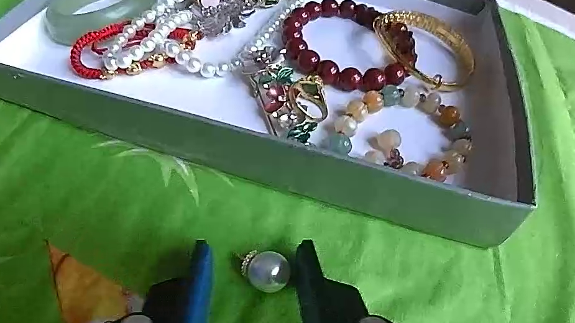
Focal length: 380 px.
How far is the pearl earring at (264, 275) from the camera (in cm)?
12.7
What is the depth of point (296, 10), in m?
0.214
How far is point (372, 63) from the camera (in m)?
0.195
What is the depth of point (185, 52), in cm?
19.2
